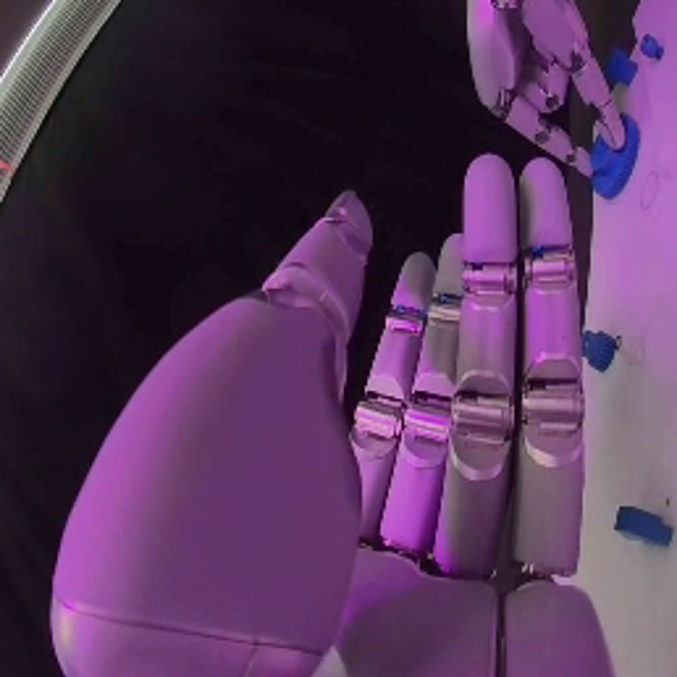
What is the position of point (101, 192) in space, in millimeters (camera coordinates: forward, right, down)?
(774, -617, -310)

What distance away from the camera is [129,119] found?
821mm

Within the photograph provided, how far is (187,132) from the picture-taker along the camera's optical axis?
77.4cm

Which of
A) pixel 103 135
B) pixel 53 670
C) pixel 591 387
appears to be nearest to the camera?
pixel 591 387

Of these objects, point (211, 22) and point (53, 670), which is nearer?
point (53, 670)

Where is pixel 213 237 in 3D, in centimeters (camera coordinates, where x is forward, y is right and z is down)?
(70.0, -25.7, -16.9)

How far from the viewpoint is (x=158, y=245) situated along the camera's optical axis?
71.2cm

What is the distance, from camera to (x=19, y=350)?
70.3cm

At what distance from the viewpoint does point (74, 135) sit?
0.851 metres

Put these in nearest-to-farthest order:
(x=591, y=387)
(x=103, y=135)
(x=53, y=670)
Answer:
1. (x=591, y=387)
2. (x=53, y=670)
3. (x=103, y=135)

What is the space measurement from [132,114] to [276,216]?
0.566 m

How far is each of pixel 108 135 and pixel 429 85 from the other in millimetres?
863

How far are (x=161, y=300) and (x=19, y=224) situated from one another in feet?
2.186

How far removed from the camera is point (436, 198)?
663 mm

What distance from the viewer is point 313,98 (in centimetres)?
74.6

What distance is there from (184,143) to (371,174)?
1.509ft

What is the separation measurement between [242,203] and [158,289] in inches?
9.11

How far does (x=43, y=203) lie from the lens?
0.807 m

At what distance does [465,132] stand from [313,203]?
0.347 meters

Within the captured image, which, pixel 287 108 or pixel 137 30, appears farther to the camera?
pixel 137 30

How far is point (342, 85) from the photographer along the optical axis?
29.26 inches

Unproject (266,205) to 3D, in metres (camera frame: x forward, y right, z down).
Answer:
(0.700, -0.146, -0.218)
